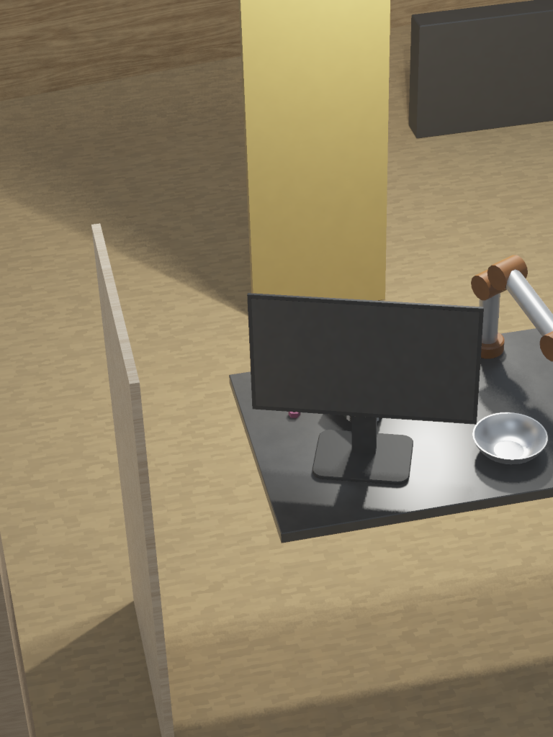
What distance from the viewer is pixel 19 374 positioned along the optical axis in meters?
5.146

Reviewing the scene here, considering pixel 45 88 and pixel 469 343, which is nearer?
pixel 469 343

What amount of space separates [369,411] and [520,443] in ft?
1.249

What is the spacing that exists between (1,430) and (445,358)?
75.78 inches

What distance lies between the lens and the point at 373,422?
141.23 inches

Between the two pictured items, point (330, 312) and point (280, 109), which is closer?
point (330, 312)

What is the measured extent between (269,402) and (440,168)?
2.772 m

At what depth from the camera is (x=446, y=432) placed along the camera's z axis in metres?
3.712

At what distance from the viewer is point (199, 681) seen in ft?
13.348

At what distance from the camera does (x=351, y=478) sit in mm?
3577

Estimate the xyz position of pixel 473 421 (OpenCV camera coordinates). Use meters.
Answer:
(0.437, 0.117, 3.532)

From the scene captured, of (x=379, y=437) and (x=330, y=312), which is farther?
(x=379, y=437)

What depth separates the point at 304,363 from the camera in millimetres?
3502

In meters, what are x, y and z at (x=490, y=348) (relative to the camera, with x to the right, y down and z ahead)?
(0.527, -0.049, 3.919)

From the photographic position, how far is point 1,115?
6.595 m

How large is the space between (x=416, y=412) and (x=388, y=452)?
15.4 cm

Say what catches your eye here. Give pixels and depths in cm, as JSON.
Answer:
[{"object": "bowl", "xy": [510, 437], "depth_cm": 368.3}]

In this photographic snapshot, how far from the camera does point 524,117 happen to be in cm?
638.6
